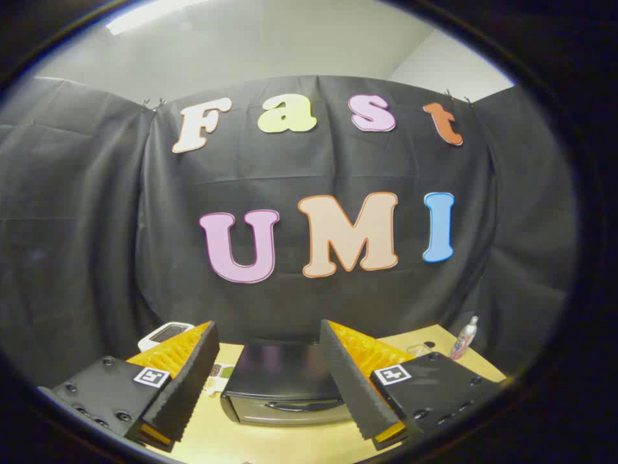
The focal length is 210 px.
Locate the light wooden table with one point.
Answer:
(275, 441)

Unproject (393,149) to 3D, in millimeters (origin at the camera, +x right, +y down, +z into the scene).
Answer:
(341, -363, 718)

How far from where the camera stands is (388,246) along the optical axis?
719 millimetres

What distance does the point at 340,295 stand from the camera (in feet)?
2.363

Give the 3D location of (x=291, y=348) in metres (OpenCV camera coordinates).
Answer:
(-0.032, 0.333, 0.449)

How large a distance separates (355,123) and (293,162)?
0.319 metres

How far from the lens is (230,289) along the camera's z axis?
71.0 cm

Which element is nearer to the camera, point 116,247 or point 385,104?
point 116,247

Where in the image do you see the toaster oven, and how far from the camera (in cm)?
(282,383), 30.4 cm

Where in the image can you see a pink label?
[465,341]

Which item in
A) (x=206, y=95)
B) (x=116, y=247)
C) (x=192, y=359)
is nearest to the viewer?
(x=192, y=359)

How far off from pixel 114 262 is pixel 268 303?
65.6 centimetres

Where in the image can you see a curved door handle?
[302, 406]

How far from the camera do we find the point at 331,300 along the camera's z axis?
0.720 meters

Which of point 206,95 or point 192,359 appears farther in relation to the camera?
point 206,95

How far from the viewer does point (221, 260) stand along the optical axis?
2.331ft

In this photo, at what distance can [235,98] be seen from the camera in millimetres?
707

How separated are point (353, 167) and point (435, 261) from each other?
523mm

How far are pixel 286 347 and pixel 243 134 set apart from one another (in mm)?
833

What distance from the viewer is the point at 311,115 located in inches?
28.10

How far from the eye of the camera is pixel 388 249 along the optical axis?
2.362ft
